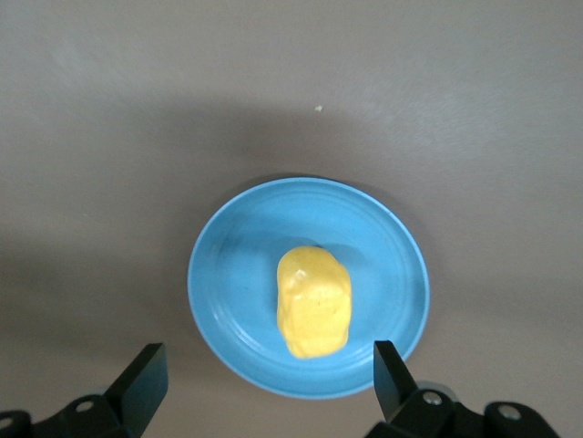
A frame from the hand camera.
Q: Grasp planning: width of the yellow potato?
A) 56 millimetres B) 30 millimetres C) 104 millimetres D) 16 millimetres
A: A
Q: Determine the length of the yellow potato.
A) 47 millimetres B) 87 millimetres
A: B
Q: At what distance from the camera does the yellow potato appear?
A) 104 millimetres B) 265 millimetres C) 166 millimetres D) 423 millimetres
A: B
